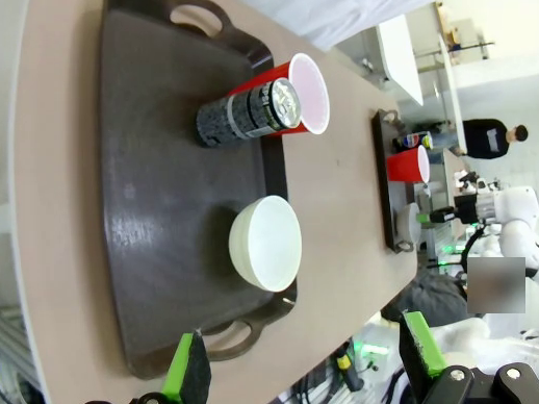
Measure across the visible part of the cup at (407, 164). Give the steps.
Real span ≈ 8.6 cm
Edges: (407, 150), (407, 181)
Span in the image = 181 - 150 = 31 px
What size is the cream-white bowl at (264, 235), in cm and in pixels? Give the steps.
Real span ≈ 10.1 cm
Edges: (265, 198), (265, 288)
Span in the image = 288 - 198 = 90 px
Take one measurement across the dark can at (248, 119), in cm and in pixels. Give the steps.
Real span ≈ 5.0 cm
Edges: (241, 92), (254, 138)
Span in the image = sqrt((254 - 241)^2 + (138 - 92)^2) = 48 px
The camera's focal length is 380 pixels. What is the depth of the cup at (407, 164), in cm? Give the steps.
Distance from the camera = focal length * real span / span in the image = 380 * 8.6 / 31 = 105.4 cm
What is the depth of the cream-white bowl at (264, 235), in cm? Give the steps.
Distance from the camera = focal length * real span / span in the image = 380 * 10.1 / 90 = 42.6 cm
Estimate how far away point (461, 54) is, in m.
3.86
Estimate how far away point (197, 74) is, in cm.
43.2
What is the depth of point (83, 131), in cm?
29.9
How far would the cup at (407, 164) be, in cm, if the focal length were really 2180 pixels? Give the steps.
Distance from the camera = focal length * real span / span in the image = 2180 * 8.6 / 31 = 604.8 cm
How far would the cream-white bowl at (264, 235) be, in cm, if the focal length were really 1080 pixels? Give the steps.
Distance from the camera = focal length * real span / span in the image = 1080 * 10.1 / 90 = 121.2 cm
